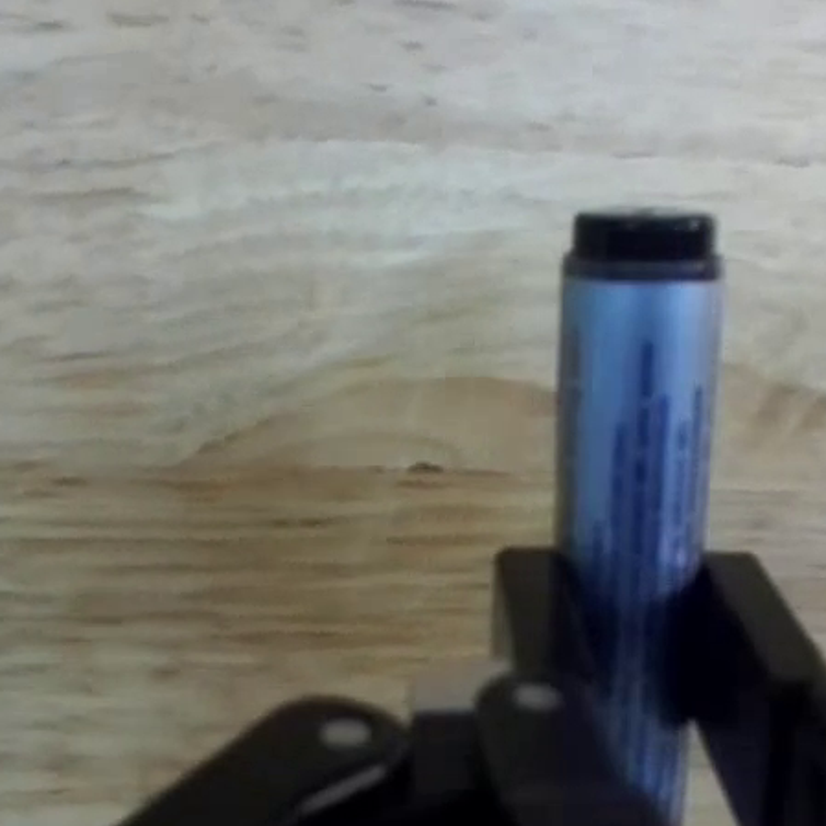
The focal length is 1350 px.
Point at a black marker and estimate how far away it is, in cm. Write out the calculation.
Position in the image: (641, 427)
Edges: (556, 509), (706, 516)
Apparent span = √((706 - 556)² + (516 - 509)²) = 150 px
Real span ≈ 1.8 cm
Depth = focal length × real span / apparent span = 1350 × 1.8 / 150 = 16.2 cm
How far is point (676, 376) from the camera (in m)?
0.15
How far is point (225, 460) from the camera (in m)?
0.21
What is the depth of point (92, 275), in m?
0.21
